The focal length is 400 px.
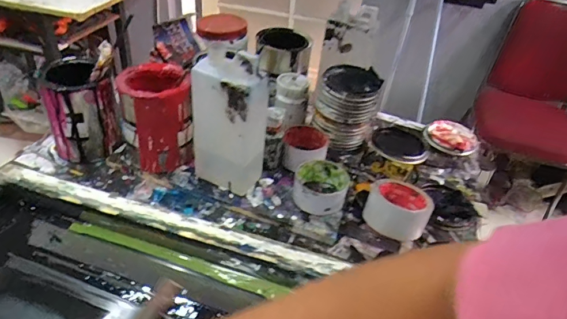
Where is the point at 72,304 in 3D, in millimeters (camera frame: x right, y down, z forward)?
(-241, 166, 458)

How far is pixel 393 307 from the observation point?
0.307 meters

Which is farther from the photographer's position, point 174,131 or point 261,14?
point 261,14

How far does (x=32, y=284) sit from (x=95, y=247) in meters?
0.078

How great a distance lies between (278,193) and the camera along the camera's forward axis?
646mm

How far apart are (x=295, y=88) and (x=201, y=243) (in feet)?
1.167

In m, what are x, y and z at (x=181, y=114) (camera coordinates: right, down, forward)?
(-0.159, -0.070, 0.623)

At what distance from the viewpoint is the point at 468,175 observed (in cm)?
76.3

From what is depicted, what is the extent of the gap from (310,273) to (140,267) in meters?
0.214

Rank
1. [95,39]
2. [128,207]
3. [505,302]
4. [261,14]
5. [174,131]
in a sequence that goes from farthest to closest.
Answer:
[261,14] → [95,39] → [174,131] → [128,207] → [505,302]

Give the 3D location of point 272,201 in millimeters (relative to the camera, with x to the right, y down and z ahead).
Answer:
(-17, 67, 632)

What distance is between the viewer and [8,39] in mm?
1577

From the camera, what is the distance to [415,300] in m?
0.306

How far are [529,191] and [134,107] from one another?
6.576 feet

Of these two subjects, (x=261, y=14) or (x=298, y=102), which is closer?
(x=298, y=102)

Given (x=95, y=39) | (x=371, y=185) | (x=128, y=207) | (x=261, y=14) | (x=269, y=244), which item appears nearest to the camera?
(x=269, y=244)

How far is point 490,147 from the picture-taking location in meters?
1.779

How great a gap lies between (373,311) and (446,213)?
40.4 centimetres

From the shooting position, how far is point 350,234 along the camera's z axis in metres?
0.609

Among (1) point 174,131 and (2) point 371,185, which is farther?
(2) point 371,185

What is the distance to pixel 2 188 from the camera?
559 millimetres

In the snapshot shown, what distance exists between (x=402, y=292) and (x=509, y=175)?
1.920m

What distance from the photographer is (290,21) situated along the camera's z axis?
7.146ft
